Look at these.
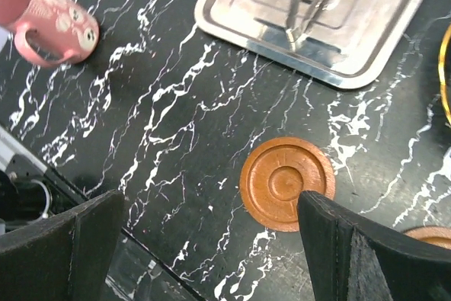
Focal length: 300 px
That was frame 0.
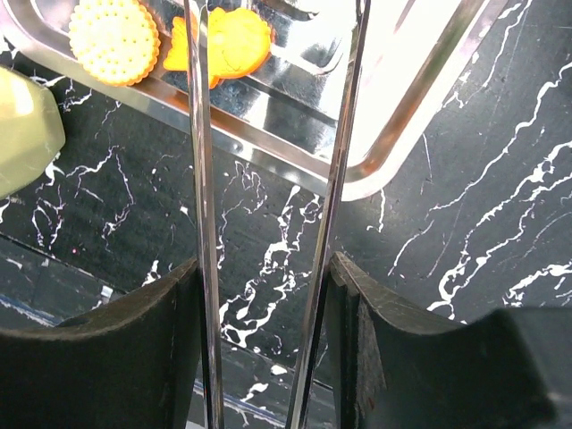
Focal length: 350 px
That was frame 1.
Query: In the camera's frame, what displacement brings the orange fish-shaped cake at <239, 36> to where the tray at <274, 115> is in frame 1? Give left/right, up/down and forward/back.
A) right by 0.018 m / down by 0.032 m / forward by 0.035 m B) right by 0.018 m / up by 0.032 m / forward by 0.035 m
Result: A
